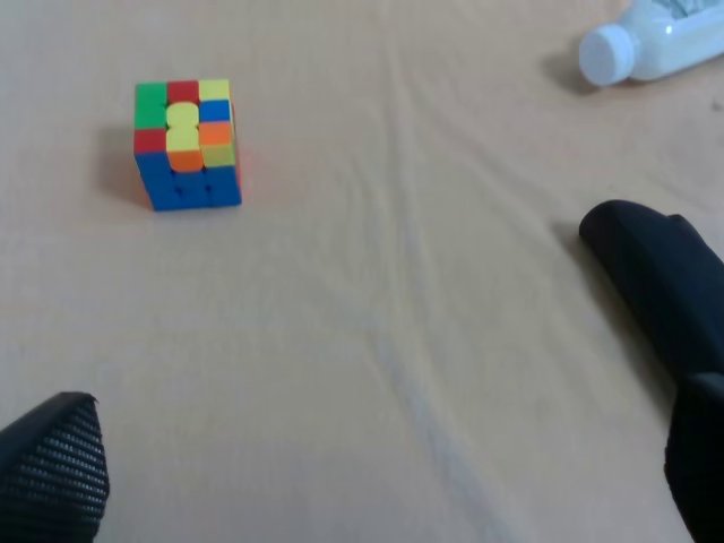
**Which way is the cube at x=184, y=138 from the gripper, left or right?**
left

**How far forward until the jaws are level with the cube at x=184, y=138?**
30.5cm

